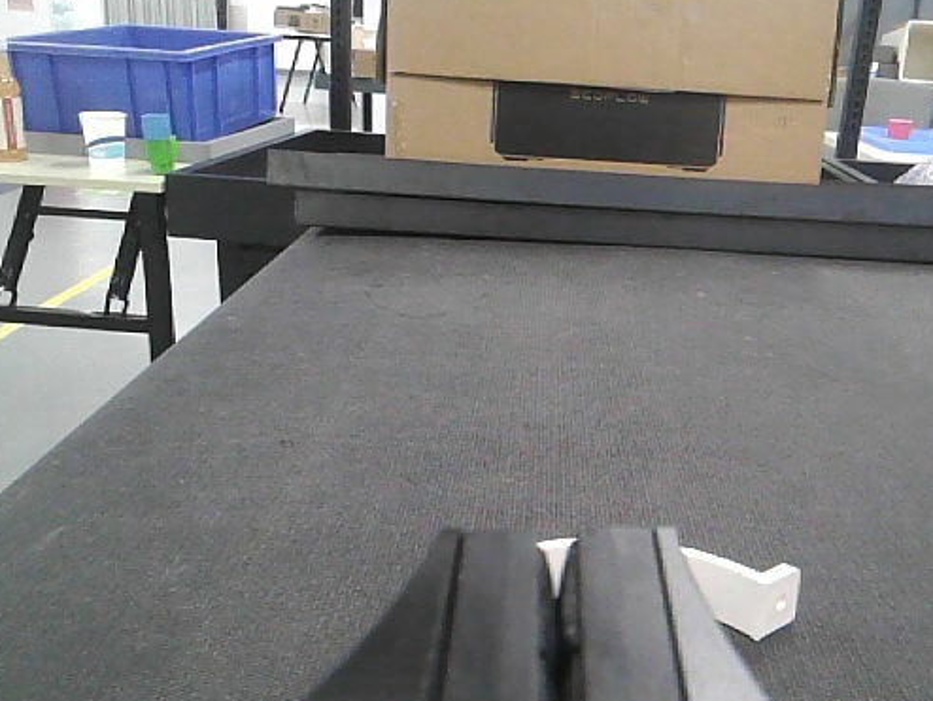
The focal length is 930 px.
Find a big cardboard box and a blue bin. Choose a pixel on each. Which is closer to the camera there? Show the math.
Big cardboard box: at (537, 59), depth ~ 93.2 cm
Blue bin: at (210, 78), depth ~ 148.4 cm
Depths: 93.2 < 148.4
Answer: big cardboard box
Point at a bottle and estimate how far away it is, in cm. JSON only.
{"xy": [4, 144], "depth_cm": 134.4}
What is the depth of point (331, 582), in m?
0.395
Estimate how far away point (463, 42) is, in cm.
92.6
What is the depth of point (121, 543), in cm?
41.7
